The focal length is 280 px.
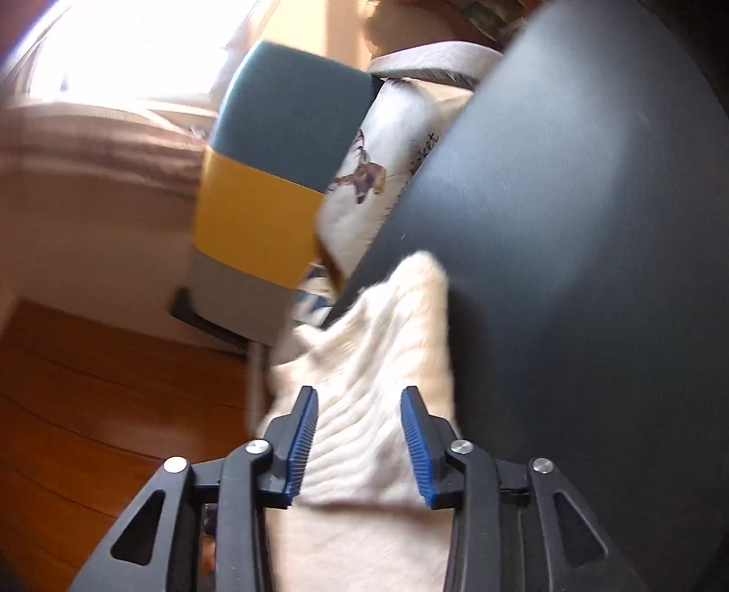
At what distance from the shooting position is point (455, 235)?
162mm

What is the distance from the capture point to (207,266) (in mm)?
926

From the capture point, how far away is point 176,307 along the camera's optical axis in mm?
1174

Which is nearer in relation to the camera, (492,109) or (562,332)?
(562,332)

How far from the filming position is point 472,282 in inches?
5.66

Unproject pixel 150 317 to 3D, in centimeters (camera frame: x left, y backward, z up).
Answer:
(121.7, -131.3, 0.3)

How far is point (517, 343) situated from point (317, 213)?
769 mm

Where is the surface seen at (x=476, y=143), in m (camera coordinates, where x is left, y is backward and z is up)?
(-0.080, -0.152, 0.119)

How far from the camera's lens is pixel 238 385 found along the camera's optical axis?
1.572 m

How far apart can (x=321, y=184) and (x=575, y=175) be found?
733 millimetres

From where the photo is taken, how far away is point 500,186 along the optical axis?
0.132 metres

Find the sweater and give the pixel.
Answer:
[387,364]

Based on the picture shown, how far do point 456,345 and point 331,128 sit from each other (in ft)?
2.288

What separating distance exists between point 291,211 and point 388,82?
46.9cm

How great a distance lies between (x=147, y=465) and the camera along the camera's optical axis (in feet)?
3.146

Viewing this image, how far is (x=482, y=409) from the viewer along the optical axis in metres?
0.122

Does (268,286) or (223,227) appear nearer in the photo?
(223,227)
